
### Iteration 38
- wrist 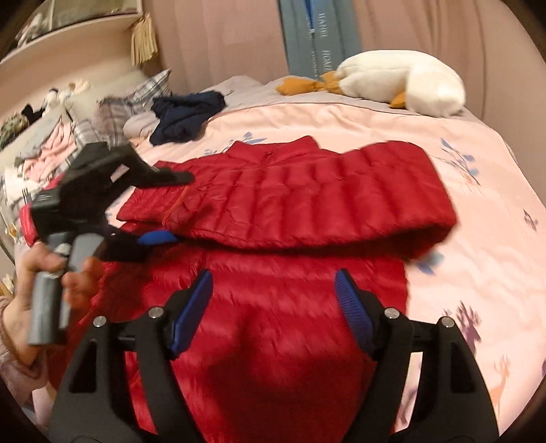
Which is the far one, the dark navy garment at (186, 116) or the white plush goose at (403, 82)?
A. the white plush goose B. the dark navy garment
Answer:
B.
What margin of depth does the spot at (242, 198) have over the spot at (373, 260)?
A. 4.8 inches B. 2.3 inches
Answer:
B.
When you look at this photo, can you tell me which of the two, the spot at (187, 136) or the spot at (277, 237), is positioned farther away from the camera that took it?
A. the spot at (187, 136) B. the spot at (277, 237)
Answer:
A.

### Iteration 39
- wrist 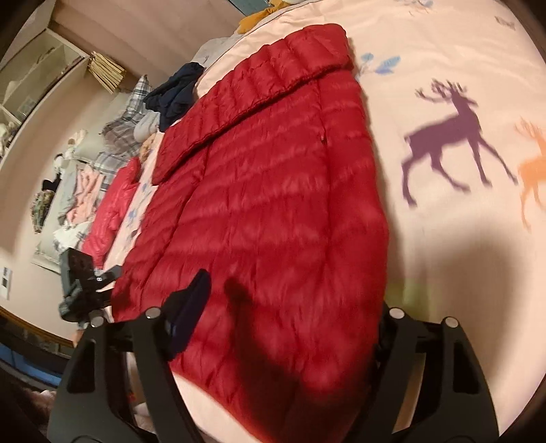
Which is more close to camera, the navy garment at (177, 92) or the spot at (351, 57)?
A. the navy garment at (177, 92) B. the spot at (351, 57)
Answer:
B.
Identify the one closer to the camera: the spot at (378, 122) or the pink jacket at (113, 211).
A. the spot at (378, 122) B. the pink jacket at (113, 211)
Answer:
A.
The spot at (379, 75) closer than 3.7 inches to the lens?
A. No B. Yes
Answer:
A.

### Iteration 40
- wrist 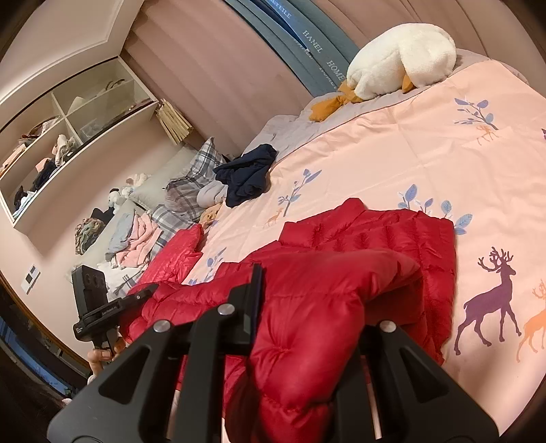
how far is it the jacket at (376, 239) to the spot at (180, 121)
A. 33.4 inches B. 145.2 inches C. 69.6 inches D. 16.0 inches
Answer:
C.
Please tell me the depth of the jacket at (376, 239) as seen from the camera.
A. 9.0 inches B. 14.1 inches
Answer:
A.
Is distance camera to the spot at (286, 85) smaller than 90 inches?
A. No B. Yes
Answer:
B.
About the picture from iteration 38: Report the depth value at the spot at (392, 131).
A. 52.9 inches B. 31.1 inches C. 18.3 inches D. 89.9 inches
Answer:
C.
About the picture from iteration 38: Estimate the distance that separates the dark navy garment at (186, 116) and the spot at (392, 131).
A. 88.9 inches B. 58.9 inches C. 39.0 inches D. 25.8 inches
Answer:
D.
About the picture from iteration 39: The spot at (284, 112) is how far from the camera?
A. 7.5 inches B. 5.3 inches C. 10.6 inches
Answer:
A.
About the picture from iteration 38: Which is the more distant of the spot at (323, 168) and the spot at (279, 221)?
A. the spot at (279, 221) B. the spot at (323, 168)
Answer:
B.
